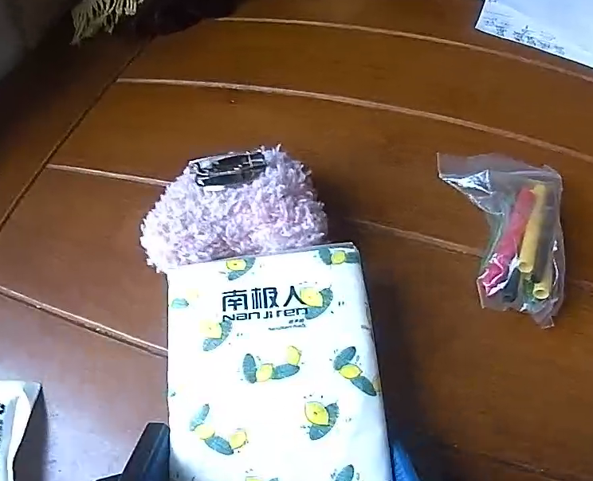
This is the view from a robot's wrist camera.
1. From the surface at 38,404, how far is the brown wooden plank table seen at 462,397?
~0.136 m
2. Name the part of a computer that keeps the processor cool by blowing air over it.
The cooling fan
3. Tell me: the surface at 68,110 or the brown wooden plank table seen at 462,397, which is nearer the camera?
the brown wooden plank table seen at 462,397
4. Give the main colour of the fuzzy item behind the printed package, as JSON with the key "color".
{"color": "pink"}
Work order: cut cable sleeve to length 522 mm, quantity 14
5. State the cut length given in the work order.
522 mm
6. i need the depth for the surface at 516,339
~0.138 m
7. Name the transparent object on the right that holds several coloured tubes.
A clear plastic bag
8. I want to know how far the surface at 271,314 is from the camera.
~0.123 m
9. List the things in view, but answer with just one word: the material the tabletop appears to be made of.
Wood
